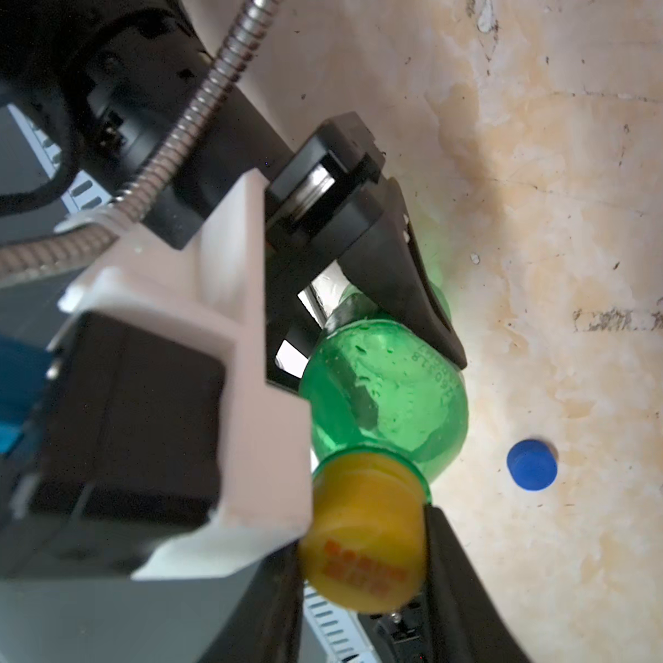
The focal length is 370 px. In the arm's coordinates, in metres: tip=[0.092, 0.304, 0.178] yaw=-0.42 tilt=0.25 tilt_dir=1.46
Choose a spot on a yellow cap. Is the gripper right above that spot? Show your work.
Yellow cap: pixel (364, 551)
Spot straight below the gripper: (385, 344)
Offset right in the image ≈ 0.000 m
Offset up in the image ≈ 0.009 m (measured parallel to the ground, though from here the point appears below the landing spot)
Image right, in the arm's axes = (cos(yaw), sin(yaw)) = (cos(-0.42), sin(-0.42)) = (0.913, -0.408)
Image up, in the arm's axes = (-sin(yaw), cos(yaw)) = (0.408, 0.913)
Move = offset right · image right + offset up · image up = 0.000 · (0.913, -0.408) + 0.009 · (0.408, 0.913) = (0.004, 0.008) m
Target = tip + move = (0.092, 0.304) + (0.004, 0.008) = (0.096, 0.312) m
Distance to move = √(0.004² + 0.008²) = 0.009 m
Lined up (within 0.02 m)? 0.009 < 0.02, so yes
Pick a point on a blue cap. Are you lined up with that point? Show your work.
Blue cap: pixel (532, 465)
Spot straight below the gripper: (385, 344)
Offset right in the image ≈ 0.105 m
Offset up in the image ≈ -0.079 m
Image right, in the arm's axes = (cos(yaw), sin(yaw)) = (cos(-0.42), sin(-0.42)) = (0.913, -0.408)
Image up, in the arm's axes = (-sin(yaw), cos(yaw)) = (0.408, 0.913)
Move = offset right · image right + offset up · image up = 0.105 · (0.913, -0.408) + (-0.079) · (0.408, 0.913) = (0.064, -0.115) m
Target = tip + move = (0.092, 0.304) + (0.064, -0.115) = (0.156, 0.189) m
Distance to move = √(0.064² + (-0.115)²) = 0.132 m
Lined up (within 0.02 m)? 0.132 ≥ 0.02, so no
